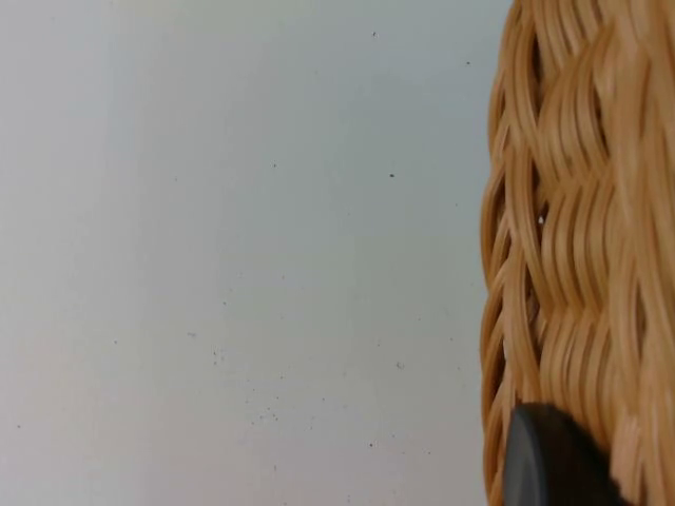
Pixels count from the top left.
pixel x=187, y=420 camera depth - 10.1 inches.
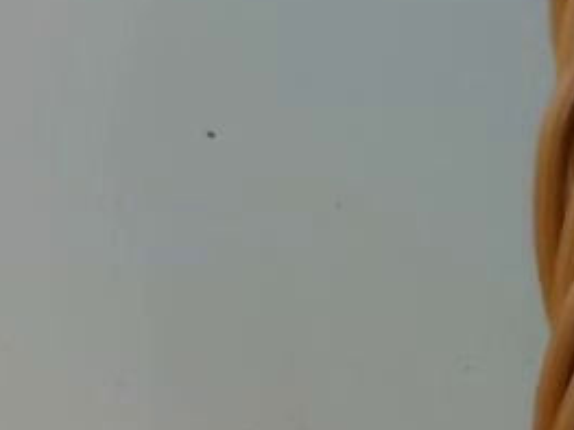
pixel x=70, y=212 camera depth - 10.7 inches.
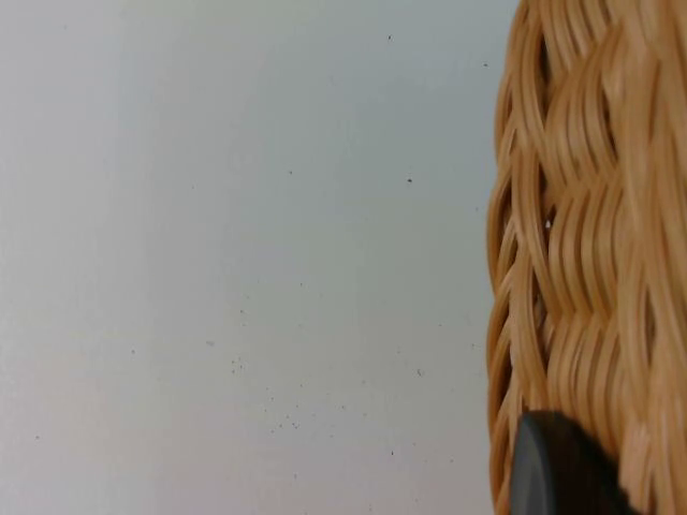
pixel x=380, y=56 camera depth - 11.4 inches.
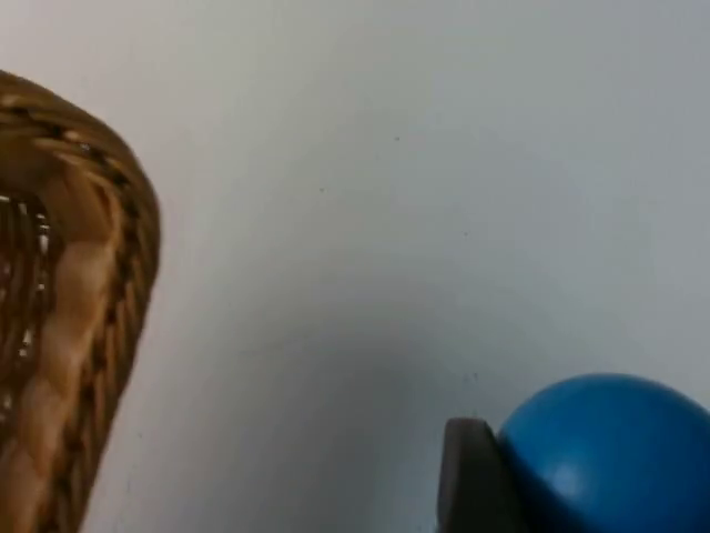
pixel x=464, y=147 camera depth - 13.7 inches.
